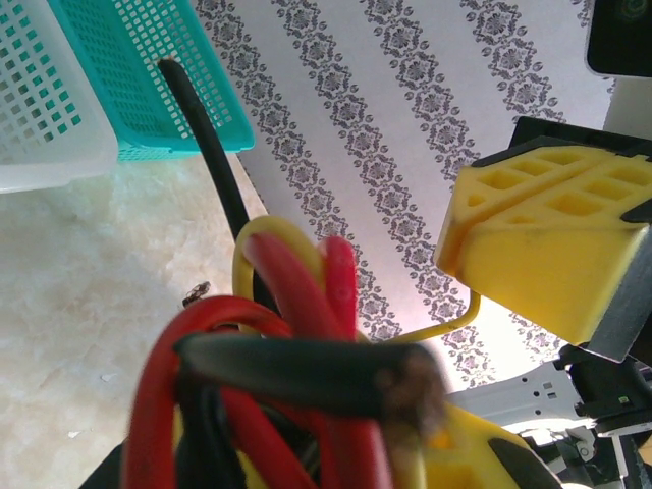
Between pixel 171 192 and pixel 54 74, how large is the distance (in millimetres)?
224

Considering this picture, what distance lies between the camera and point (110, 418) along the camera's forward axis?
33.6 cm

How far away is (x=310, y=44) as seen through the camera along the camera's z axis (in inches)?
27.94

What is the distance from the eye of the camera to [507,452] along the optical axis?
62mm

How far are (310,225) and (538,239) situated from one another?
0.716 metres

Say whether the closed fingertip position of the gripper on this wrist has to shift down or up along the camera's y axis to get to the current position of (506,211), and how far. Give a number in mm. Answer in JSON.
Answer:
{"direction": "up", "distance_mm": 44}

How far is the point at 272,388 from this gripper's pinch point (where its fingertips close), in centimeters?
5.2

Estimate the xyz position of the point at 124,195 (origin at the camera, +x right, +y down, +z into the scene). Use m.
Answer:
(-0.221, -0.060, 0.453)

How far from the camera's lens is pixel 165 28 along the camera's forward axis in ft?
1.815

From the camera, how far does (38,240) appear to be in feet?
1.126

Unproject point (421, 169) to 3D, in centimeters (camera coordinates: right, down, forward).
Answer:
(18.2, -14.0, 71.6)

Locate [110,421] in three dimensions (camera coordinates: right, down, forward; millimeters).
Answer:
(-176, 146, 335)

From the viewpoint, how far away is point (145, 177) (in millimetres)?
494

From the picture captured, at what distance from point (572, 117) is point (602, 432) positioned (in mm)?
474

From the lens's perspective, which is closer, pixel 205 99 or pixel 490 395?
pixel 490 395

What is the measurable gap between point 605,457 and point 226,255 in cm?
50.4

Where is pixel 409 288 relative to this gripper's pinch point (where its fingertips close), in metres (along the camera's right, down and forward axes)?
(0.175, 0.046, 0.692)

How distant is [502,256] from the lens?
9.8 centimetres

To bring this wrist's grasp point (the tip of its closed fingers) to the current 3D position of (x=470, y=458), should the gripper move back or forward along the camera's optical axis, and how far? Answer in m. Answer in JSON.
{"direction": "back", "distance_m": 0.035}

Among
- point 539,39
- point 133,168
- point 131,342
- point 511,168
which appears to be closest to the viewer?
point 511,168

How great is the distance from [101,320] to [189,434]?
0.355 m

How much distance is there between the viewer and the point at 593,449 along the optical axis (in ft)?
1.343

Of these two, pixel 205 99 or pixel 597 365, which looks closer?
pixel 597 365

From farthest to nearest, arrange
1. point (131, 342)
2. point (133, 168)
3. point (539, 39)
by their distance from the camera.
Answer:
point (539, 39) → point (133, 168) → point (131, 342)

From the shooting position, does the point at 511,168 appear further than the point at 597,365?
No

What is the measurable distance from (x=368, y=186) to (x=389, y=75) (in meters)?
0.196

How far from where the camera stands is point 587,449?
1.354 ft
